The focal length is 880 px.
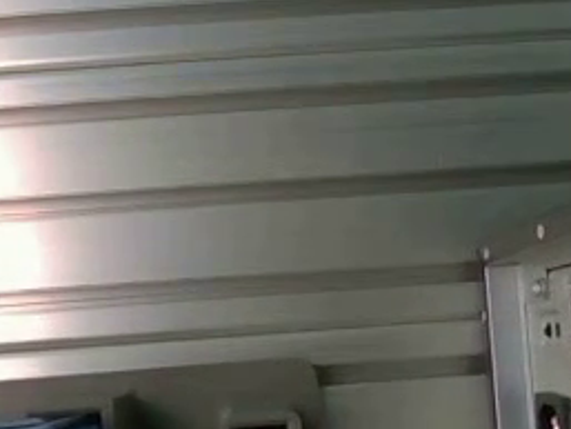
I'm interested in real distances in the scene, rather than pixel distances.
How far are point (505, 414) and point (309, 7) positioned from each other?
193 millimetres

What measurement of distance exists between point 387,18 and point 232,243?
0.119m

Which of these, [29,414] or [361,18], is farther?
[361,18]

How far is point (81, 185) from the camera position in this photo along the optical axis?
38.0cm

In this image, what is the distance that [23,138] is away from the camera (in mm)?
382

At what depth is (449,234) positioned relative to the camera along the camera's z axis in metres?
0.380

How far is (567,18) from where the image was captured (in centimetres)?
39.5

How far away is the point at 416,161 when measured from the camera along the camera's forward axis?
0.384m

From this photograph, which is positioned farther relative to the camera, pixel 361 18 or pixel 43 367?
pixel 361 18

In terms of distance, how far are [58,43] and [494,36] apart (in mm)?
189

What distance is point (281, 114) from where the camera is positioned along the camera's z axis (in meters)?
0.386

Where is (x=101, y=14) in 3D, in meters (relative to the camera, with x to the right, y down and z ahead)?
(-0.080, -0.086, 0.391)

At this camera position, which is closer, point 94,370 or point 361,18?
point 94,370

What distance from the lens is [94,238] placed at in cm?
37.7

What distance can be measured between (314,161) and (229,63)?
0.056 m

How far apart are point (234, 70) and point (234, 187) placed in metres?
0.051

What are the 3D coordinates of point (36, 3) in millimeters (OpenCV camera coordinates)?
(-108, -91, 391)

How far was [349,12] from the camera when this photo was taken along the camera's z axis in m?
0.393

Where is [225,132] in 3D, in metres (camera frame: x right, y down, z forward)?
(-0.026, -0.035, 0.384)

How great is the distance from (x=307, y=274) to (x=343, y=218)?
2.8cm

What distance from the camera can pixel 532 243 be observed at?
11.98 inches
